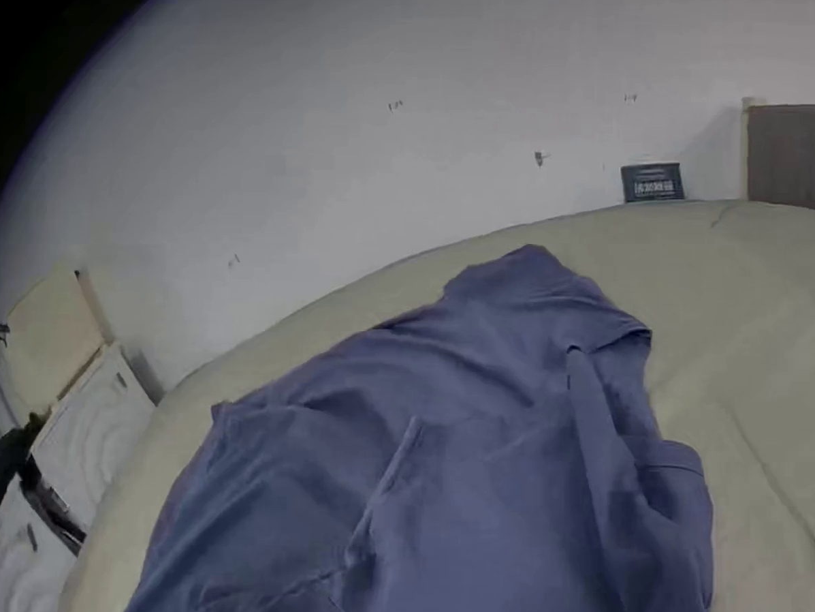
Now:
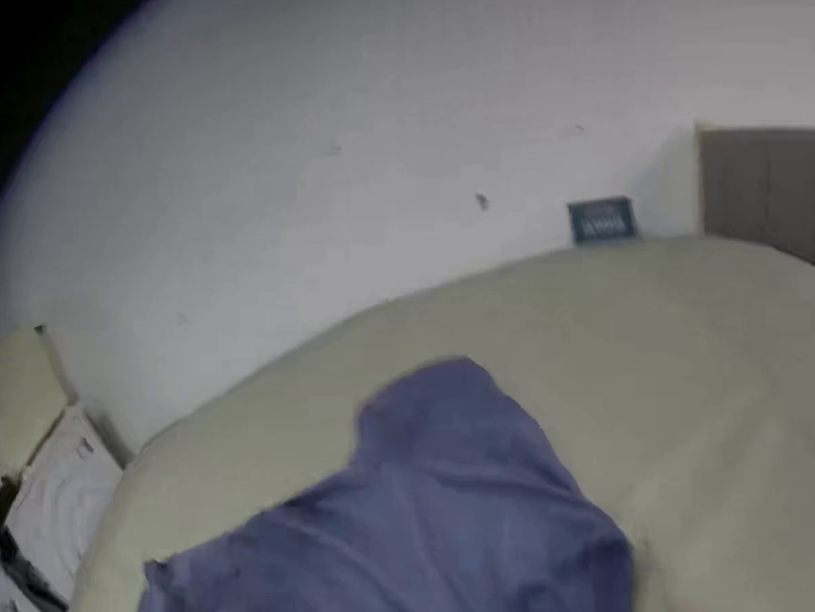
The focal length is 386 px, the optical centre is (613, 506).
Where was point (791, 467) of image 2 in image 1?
out of view
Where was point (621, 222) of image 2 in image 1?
[671, 185]
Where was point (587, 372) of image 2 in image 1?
[651, 281]
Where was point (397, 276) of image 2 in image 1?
[453, 222]
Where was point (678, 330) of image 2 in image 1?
[731, 260]
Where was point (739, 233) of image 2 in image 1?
[783, 199]
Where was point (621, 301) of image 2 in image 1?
[677, 239]
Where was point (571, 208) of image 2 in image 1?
[624, 170]
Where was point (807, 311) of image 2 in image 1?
out of view
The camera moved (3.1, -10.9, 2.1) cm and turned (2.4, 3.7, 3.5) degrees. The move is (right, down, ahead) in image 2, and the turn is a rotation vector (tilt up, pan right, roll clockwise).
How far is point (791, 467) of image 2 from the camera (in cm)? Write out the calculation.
In image 1: out of view, so can't triangulate
Estimated depth: about 30.4 cm
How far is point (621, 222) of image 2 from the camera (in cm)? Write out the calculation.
In image 1: (671, 185)
Lens distortion: too large to triangulate
Estimated depth: about 89.0 cm
